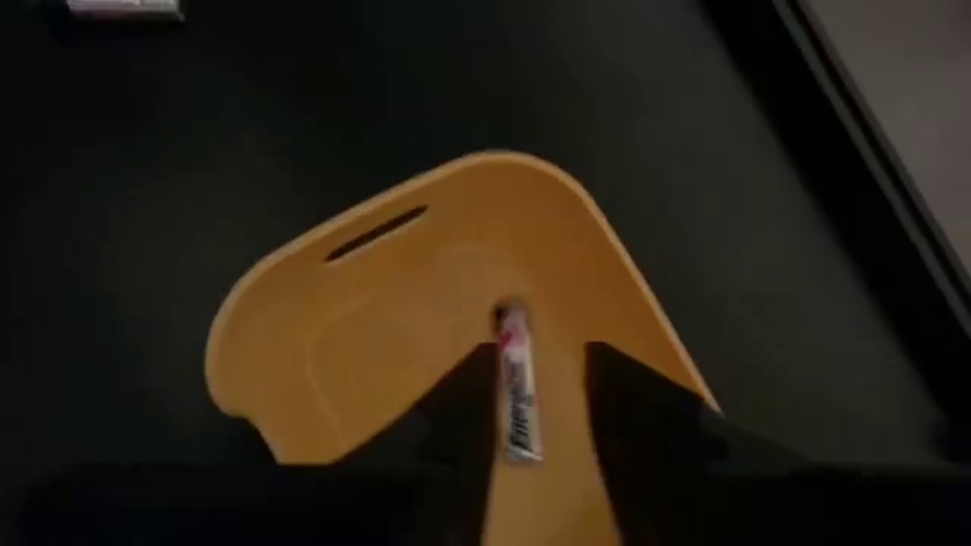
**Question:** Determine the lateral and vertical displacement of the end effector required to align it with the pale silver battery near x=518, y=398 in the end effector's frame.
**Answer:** Left 1 millimetre, down 45 millimetres

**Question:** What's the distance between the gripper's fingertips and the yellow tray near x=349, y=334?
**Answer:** 82 millimetres

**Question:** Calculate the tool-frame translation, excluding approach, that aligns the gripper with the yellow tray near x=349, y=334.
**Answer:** Left 58 millimetres, down 22 millimetres

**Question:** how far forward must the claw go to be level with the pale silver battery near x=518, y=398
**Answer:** 51 millimetres

